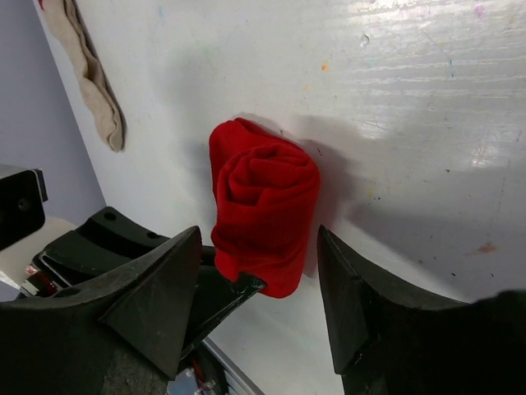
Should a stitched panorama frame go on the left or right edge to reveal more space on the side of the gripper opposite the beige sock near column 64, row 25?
Right
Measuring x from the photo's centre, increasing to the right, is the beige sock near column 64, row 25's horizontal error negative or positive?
Negative
